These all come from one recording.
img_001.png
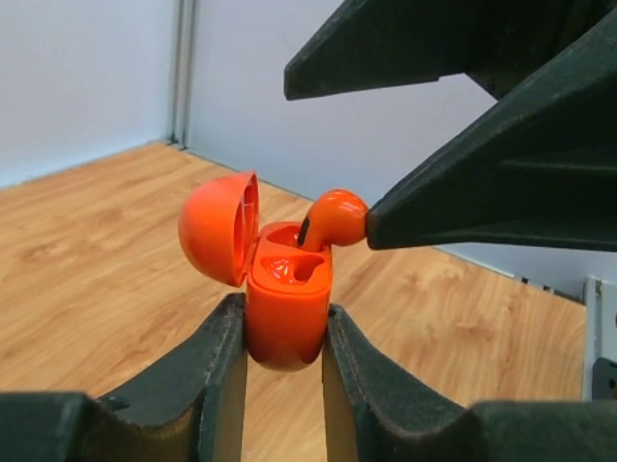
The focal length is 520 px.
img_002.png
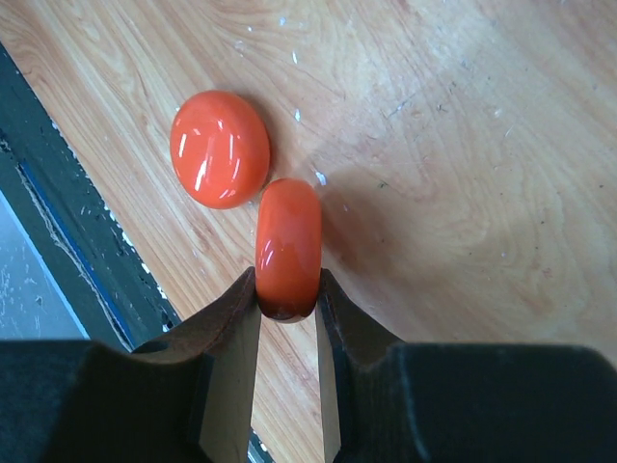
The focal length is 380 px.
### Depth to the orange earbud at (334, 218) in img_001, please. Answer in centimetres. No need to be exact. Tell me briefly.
It's 13 centimeters away.

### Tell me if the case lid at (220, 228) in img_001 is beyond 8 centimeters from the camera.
yes

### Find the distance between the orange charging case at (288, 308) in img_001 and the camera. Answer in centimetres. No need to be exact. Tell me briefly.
It's about 11 centimeters away.

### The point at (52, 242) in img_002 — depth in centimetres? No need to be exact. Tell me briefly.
29 centimeters.

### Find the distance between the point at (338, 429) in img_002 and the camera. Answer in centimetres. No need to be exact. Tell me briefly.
Its depth is about 7 centimeters.

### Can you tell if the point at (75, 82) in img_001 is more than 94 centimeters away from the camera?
no

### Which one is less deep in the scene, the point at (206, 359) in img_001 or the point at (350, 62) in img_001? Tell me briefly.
The point at (206, 359) in img_001 is in front.

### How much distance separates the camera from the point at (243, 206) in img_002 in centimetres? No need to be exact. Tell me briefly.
Depth: 18 centimeters.

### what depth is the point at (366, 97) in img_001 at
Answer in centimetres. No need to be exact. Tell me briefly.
I'd estimate 80 centimeters.

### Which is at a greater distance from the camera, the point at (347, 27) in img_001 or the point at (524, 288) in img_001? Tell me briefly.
Probably the point at (524, 288) in img_001.

